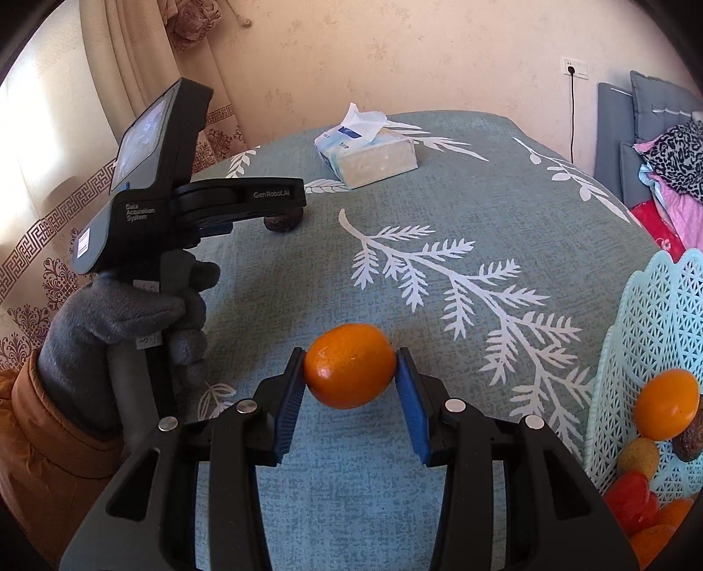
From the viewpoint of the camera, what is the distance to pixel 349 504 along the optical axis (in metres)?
0.096

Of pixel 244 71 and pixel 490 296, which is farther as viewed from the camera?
pixel 244 71

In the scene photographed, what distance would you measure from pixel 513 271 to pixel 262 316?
0.185 metres

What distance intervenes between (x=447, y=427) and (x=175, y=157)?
0.545 ft

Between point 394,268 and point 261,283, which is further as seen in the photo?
point 261,283

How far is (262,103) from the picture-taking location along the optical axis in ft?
2.879

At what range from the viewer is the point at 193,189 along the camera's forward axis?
108mm

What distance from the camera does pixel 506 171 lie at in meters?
0.254

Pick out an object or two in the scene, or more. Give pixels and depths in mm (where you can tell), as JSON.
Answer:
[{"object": "pale green lattice basket", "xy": [646, 334]}, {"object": "brown fruit", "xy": [284, 222], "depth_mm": 254}]

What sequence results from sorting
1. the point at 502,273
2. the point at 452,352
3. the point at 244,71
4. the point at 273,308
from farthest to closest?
1. the point at 244,71
2. the point at 273,308
3. the point at 502,273
4. the point at 452,352

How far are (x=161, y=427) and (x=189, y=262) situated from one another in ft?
0.349

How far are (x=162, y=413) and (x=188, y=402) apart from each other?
44 millimetres

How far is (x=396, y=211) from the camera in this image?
0.786 ft

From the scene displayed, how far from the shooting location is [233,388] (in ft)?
0.511

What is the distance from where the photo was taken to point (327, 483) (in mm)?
105

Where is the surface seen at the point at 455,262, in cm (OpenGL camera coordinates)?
(7.7, 1.8, -18.4)

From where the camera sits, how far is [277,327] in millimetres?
182

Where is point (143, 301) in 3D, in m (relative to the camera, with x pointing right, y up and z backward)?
(-0.095, -0.006, -0.099)
